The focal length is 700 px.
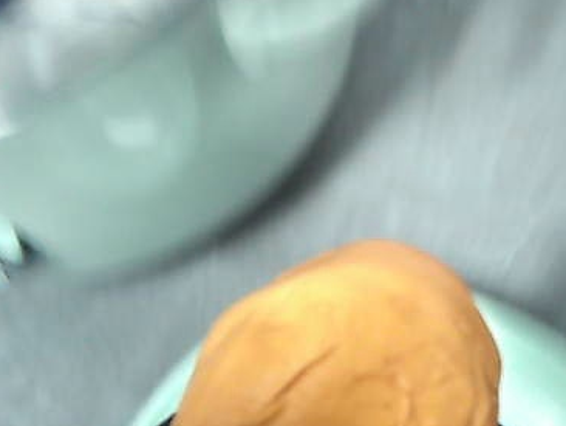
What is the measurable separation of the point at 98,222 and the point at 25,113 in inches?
2.32

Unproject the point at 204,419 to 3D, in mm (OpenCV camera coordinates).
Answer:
(-10, 28, 93)

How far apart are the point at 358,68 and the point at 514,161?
0.271 ft

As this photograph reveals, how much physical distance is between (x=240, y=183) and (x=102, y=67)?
3.39 inches

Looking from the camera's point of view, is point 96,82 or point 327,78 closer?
point 96,82

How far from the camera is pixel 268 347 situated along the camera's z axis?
0.306 ft

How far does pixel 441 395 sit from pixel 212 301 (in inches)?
8.33

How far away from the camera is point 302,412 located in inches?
3.47

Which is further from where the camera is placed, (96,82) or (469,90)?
(469,90)

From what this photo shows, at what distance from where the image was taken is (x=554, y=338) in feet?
0.85

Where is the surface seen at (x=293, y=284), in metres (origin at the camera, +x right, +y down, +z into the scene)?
(0.001, 0.010, 0.101)

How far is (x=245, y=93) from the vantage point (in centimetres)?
23.0

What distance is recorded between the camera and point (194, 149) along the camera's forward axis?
0.23m

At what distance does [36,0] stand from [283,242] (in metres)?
0.16

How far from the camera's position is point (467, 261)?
0.28 meters

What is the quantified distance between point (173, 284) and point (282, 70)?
11.2cm

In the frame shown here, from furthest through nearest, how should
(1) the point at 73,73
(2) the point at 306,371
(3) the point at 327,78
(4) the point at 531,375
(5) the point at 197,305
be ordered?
(5) the point at 197,305
(3) the point at 327,78
(4) the point at 531,375
(1) the point at 73,73
(2) the point at 306,371

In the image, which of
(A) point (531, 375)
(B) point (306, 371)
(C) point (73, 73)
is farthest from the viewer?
(A) point (531, 375)

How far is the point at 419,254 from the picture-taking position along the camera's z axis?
110mm

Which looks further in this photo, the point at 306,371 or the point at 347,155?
the point at 347,155

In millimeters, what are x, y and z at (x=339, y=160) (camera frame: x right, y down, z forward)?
(25, -23, 306)

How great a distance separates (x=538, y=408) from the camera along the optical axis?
0.24m

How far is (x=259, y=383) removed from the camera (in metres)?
0.09
